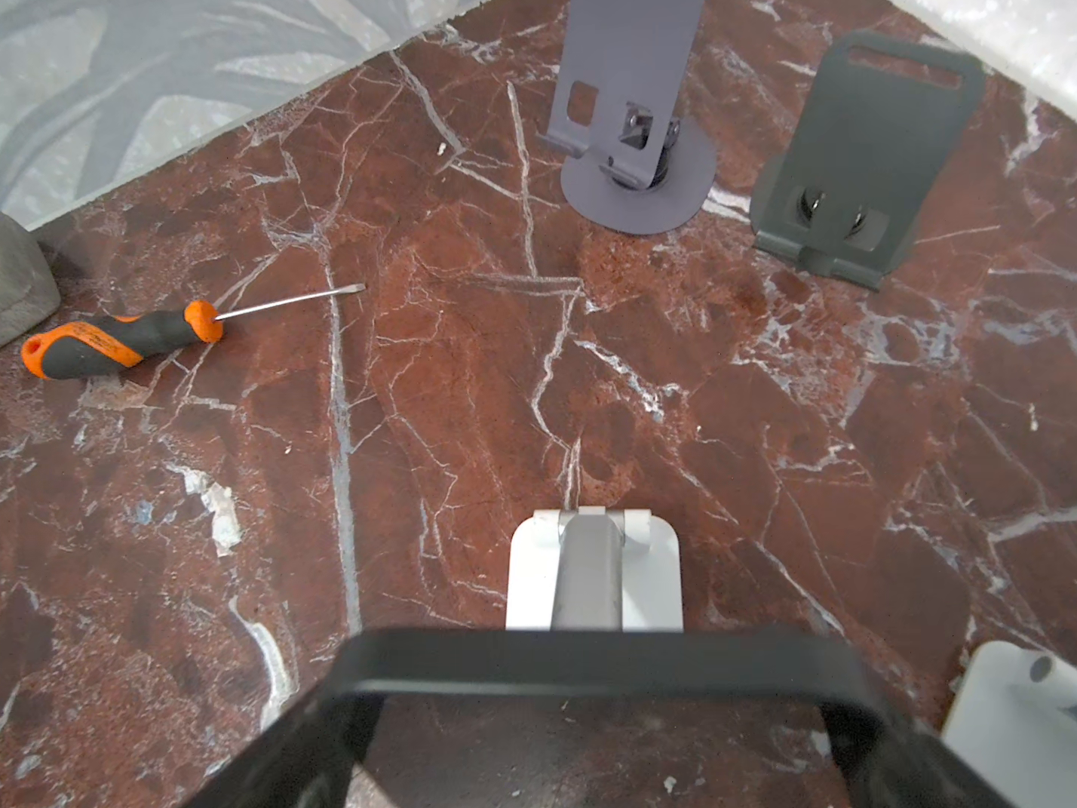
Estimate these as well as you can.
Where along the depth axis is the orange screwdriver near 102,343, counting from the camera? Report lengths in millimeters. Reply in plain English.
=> The camera is separated from the orange screwdriver near 102,343 by 235 mm.
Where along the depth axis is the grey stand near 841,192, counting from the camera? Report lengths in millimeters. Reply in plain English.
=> The camera is separated from the grey stand near 841,192 by 219 mm.
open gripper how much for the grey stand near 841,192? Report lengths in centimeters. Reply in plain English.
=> To fit around the grey stand near 841,192, the fingers should spread 5.8 cm.
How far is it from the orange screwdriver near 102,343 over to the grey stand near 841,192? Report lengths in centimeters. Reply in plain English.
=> A string stretched from the orange screwdriver near 102,343 to the grey stand near 841,192 would measure 34.0 cm.
